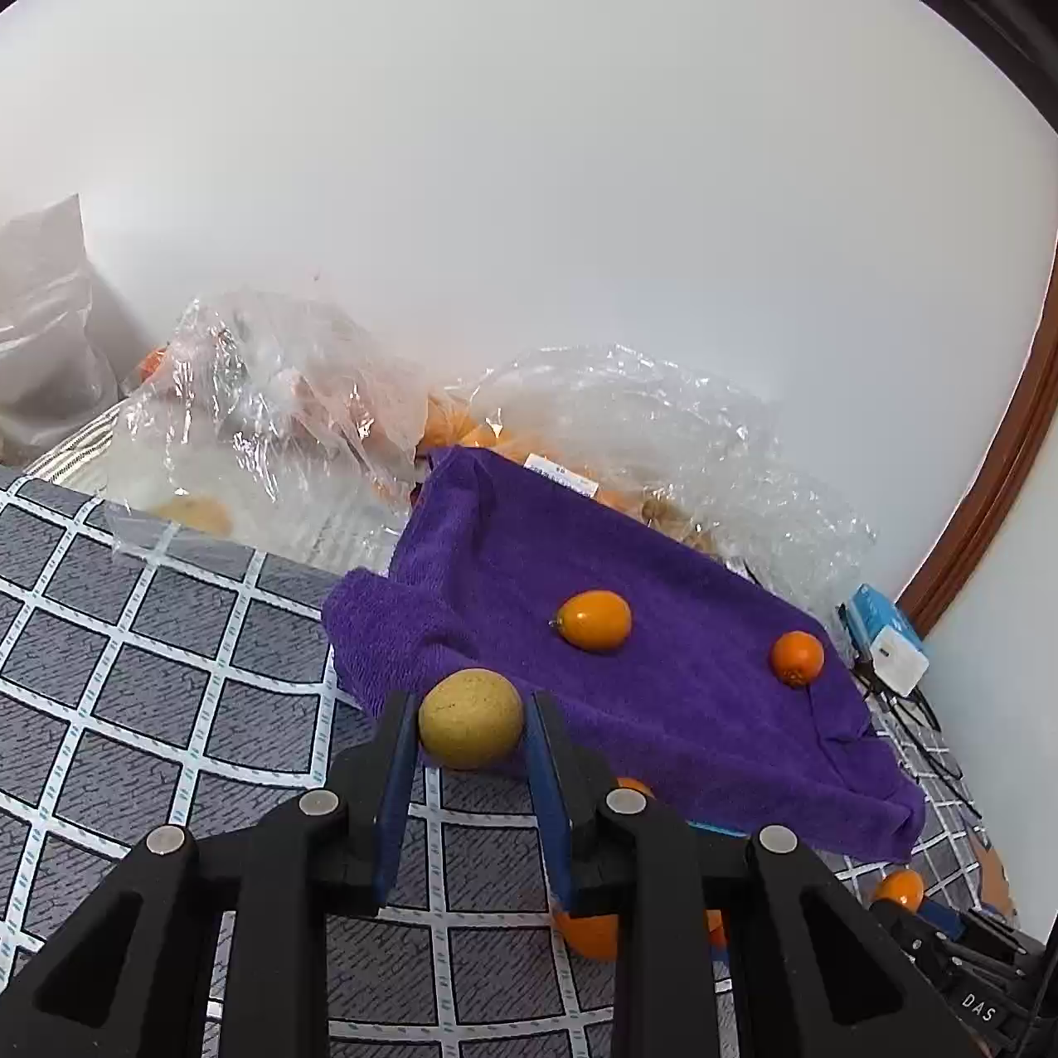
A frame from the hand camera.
- how far away is the purple towel at pixel [686, 709] from the camera in this shot
Tell me briefly.
- 25cm or so.
- Quick one: is the small yellow-green fruit at pixel [470, 720] under 5cm wide?
- Yes.
- From this vantage point, how far off is the smooth oval orange fruit at pixel [594, 619]? Answer in a sentence.
- That's 25cm.
- What is the distance between the small yellow-green fruit at pixel [470, 720] and the purple towel at pixel [686, 709], measured point to point? Tell me briefly.
- About 19cm apart.
